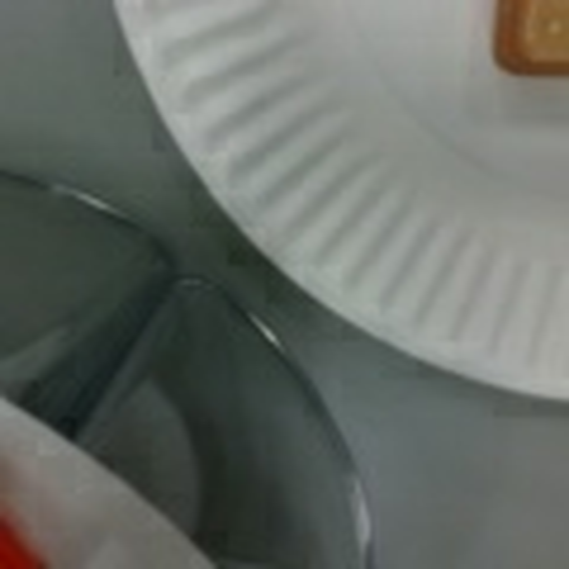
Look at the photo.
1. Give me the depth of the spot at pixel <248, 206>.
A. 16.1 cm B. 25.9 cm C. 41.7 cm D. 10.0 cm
A
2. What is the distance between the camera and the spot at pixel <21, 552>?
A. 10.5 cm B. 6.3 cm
A
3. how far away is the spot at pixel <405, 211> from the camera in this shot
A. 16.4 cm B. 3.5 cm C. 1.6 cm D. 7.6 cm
A
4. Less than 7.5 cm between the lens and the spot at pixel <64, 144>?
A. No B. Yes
A
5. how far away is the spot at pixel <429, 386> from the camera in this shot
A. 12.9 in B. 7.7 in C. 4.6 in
B
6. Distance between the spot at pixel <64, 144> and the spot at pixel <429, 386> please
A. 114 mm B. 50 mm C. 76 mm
A
